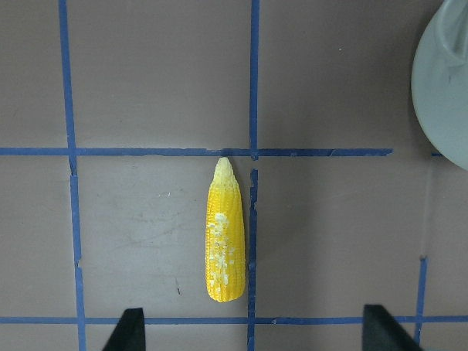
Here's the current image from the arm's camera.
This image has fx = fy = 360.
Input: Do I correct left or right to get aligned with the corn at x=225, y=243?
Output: Looks like left.
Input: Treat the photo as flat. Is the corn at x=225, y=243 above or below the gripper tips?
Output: The corn at x=225, y=243 appears above the gripper tips in the photo.
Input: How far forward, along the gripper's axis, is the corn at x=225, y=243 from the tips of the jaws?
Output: 28.3 cm ahead.
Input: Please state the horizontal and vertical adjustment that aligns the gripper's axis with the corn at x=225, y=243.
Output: It's 1.1 cm to the left and 4.6 cm down in the gripper's frame.
